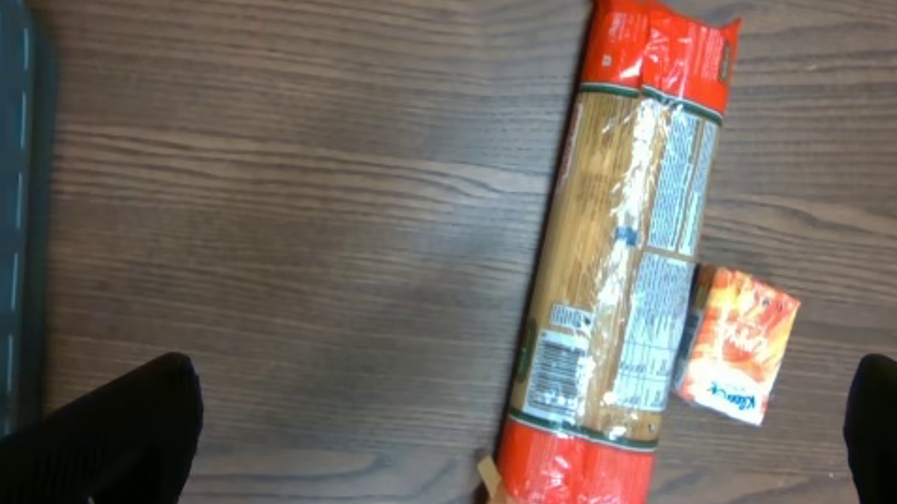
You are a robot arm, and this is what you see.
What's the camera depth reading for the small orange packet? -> 13.1 inches.
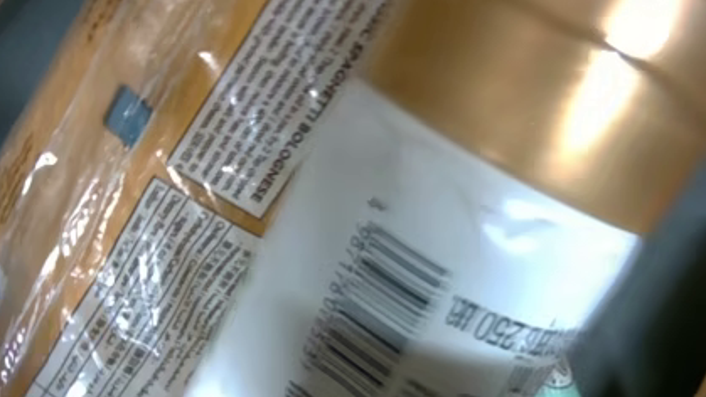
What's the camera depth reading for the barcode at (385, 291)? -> 2.9 inches.
